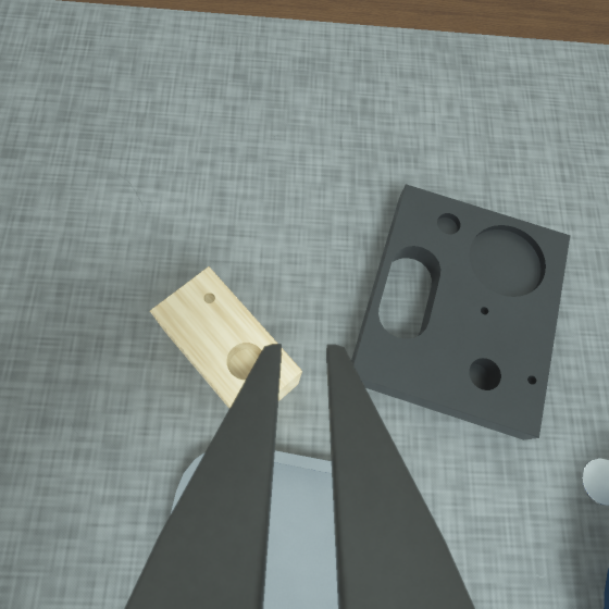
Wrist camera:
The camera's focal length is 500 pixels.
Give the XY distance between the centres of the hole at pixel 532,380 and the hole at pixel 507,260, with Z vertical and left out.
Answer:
7.3 centimetres
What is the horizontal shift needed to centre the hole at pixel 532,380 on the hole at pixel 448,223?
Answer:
10.4 centimetres
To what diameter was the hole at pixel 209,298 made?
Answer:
0.6 centimetres
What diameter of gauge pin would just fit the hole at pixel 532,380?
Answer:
0.5 centimetres
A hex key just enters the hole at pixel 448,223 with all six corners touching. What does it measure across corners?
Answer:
1.5 centimetres
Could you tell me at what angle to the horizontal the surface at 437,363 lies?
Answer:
0°
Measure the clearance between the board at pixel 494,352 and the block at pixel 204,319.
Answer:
2.8 centimetres
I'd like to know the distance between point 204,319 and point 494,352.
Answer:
16.2 centimetres
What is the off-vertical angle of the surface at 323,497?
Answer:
90°
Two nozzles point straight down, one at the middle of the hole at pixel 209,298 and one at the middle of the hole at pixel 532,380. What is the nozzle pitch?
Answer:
18.2 centimetres
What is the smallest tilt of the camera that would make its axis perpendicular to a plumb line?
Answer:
71°
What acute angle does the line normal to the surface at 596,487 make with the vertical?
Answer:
0°
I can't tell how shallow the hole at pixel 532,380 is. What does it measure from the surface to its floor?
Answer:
0.5 centimetres
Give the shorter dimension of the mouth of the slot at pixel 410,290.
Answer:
3.0 centimetres
